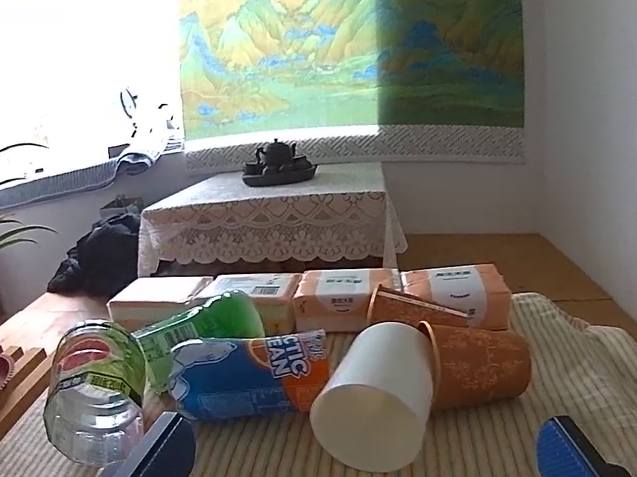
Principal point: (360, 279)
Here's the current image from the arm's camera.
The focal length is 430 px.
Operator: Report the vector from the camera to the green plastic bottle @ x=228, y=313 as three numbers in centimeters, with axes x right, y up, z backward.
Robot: (-12.6, -1.7, -38.4)
